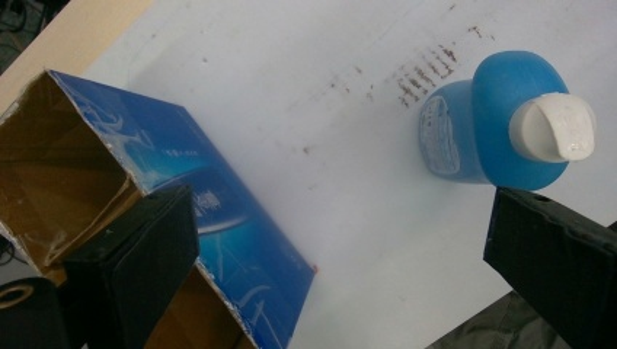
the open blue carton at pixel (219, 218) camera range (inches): 10.0
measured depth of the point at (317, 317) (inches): 14.3
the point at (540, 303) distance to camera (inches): 3.0
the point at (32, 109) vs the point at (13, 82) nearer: point at (32, 109)
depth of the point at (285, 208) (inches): 14.1
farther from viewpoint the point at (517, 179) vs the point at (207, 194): point at (207, 194)
